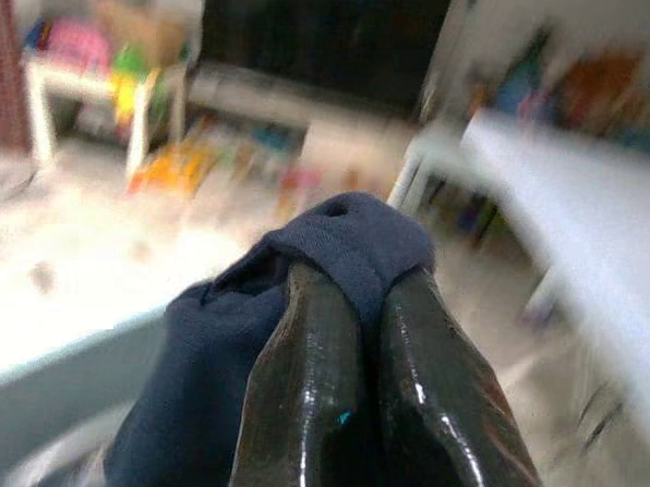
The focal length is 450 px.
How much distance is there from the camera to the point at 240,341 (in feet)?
0.33

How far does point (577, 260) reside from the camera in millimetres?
500

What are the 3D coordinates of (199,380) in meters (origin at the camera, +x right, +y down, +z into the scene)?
(-0.029, 0.031, 0.100)

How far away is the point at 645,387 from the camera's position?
363 mm

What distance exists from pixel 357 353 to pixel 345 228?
0.088ft

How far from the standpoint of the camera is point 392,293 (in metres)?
0.07

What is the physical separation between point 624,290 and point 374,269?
0.44 meters

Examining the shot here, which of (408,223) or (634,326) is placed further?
(634,326)

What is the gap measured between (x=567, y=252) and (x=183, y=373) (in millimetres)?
533

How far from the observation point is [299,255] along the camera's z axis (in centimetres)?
8.2

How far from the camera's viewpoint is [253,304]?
103 millimetres

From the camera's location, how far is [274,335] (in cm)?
6.8

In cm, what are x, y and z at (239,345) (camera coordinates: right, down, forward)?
(-2.0, 2.3, 9.9)

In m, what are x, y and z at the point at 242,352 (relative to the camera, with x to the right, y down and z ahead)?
(-0.019, 0.025, 0.100)

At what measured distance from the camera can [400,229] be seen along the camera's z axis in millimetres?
87

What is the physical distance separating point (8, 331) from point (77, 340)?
0.90 metres

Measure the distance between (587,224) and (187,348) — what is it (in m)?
0.57

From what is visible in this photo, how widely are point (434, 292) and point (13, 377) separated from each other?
0.34 meters

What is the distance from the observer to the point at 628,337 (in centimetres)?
39.4
